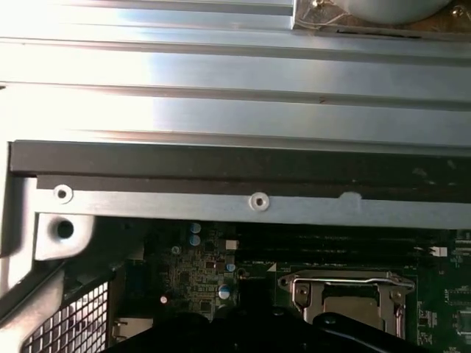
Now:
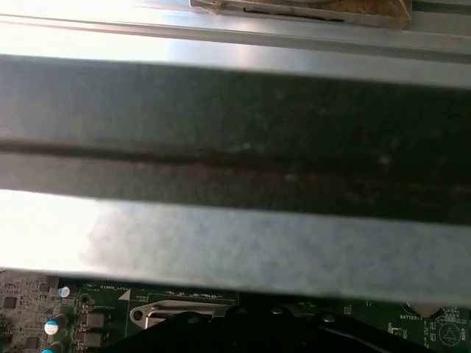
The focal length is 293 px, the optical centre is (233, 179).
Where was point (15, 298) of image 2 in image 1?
[187, 274]
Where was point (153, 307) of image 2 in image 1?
[296, 275]
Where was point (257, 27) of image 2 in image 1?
[348, 46]
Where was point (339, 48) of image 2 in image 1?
[417, 61]
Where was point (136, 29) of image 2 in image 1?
[247, 50]
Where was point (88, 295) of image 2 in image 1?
[244, 269]
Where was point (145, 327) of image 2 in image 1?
[292, 291]
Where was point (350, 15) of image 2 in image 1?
[427, 33]
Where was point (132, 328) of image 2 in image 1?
[280, 292]
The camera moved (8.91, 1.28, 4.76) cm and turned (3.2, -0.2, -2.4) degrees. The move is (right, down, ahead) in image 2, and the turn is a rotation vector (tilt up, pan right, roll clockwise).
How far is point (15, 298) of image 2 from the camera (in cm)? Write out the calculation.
Match in image 1: (187, 274)
Lens distortion: small
Corrected for the turn = (187, 274) rotated by (-3.2, 0.2, 2.4) degrees = (183, 290)
Disparity in x = 183 - 15 = 168 px
Pixels from centre = 183 - 233 = -50 px
Depth = (focal length * move right - pixels from centre * move ahead) / disparity = (293 * 8.91 - (-50) * 4.76) / 168 = (2610.63 - (-238)) / 168 = 2848.63 / 168 = 17.0 cm
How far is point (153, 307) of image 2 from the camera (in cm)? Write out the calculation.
Match in image 1: (296, 275)
Lens distortion: small
Corrected for the turn = (296, 275) rotated by (-3.2, 0.2, 2.4) degrees = (294, 296)
Disparity in x = 294 - 153 = 141 px
Pixels from centre = 294 - 233 = 61 px
Depth = (focal length * move right - pixels from centre * move ahead) / disparity = (293 * 8.91 - 61 * 4.76) / 141 = (2610.63 - 290.36) / 141 = 2320.27 / 141 = 16.5 cm
